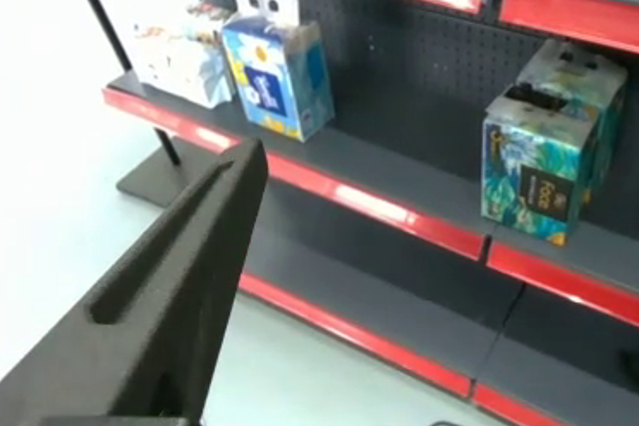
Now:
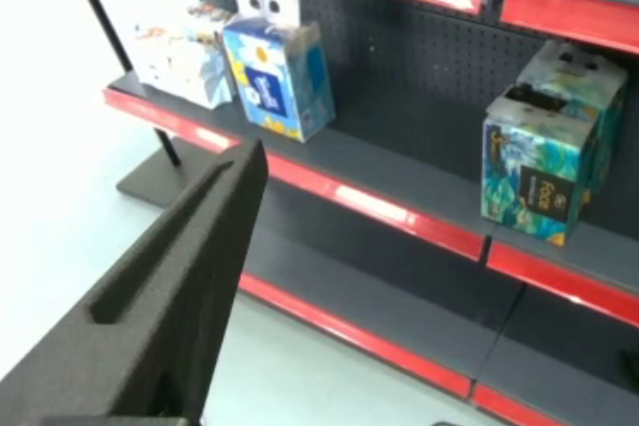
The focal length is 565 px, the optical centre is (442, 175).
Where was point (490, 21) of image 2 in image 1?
[490, 20]
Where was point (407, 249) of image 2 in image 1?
[408, 249]
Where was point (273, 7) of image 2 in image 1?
[273, 6]
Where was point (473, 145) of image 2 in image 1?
[472, 144]
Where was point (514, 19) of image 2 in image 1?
[514, 18]
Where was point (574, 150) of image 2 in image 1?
[574, 149]
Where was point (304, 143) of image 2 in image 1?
[304, 142]
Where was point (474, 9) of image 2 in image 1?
[474, 8]
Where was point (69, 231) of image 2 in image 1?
[69, 230]
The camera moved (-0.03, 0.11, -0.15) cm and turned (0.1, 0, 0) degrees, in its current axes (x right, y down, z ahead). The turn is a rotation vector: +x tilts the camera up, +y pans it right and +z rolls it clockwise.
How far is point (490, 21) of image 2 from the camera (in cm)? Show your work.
Match in image 1: (490, 20)
Lens distortion: small
Without the rotation = (490, 20) rotated by (-0.1, 0, 0) degrees = (490, 21)
Shift in x = 490 - 490 = 0 px, too small to triangulate
Estimated depth ≈ 89.9 cm
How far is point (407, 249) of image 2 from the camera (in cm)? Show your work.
Match in image 1: (408, 249)
Lens distortion: small
Without the rotation = (408, 249) rotated by (-0.1, 0, 0) degrees = (408, 250)
Shift in x = 408 - 407 = 1 px, too small to triangulate
Estimated depth ≈ 122.4 cm
